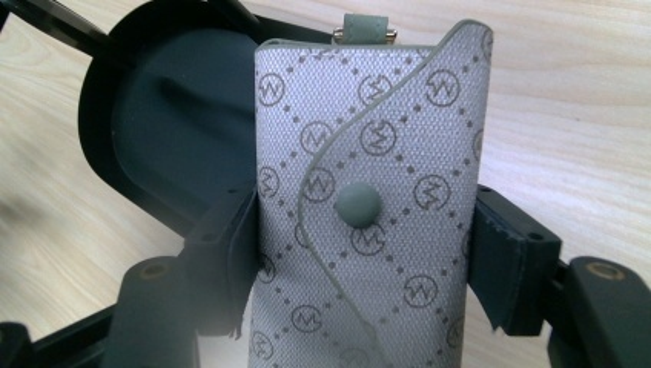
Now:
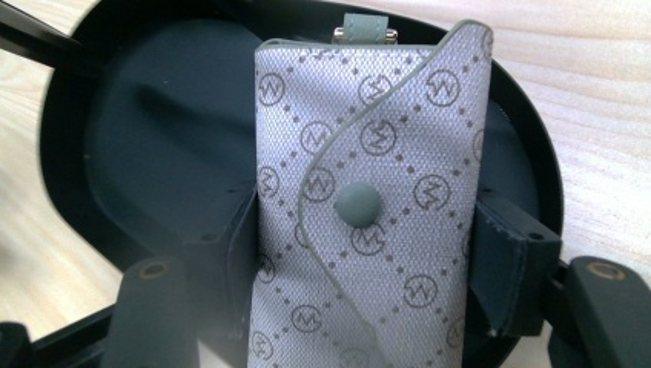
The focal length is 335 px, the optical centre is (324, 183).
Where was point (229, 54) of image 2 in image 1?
[237, 58]
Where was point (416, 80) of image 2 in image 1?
moved
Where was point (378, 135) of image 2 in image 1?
moved
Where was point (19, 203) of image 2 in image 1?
[47, 170]
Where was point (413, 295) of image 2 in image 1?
moved
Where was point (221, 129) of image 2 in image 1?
[230, 115]
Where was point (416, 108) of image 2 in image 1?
moved
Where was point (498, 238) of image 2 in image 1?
on the gripper
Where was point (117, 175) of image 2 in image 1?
[140, 148]
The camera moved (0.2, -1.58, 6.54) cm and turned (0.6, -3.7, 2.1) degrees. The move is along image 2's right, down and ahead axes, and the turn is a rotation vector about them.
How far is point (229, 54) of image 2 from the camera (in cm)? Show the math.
In image 1: (237, 58)
Lens distortion: small
With the camera's turn undone = (237, 58) rotated by (-0.6, 3.7, -2.1) degrees = (256, 67)
Parallax in x = 256 - 229 = 27 px
Pixels from centre = 256 - 324 = -68 px
Depth = (focal length · move right - pixels from centre · move ahead) / parallax = (335 · 0.2 - (-68) · 6.54) / 27 = (67 - (-444.72)) / 27 = 511.72 / 27 = 19.0 cm
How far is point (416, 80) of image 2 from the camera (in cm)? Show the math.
In image 1: it moved, so can't triangulate
Depth by eye ≈ 7.4 cm
